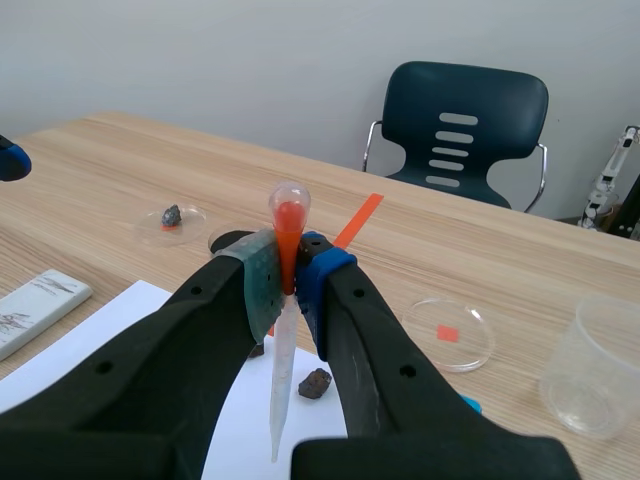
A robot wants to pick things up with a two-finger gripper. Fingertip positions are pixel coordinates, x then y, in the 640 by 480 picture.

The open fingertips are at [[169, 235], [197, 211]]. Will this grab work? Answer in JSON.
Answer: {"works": false, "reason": "misses"}

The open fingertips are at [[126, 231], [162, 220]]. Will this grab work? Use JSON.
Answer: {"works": false, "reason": "finger_hits_object"}

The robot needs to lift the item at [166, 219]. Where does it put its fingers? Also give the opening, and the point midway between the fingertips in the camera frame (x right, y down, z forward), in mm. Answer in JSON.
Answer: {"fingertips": [[156, 230], [187, 208]], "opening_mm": 63, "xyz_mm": [-210, -26, 535]}

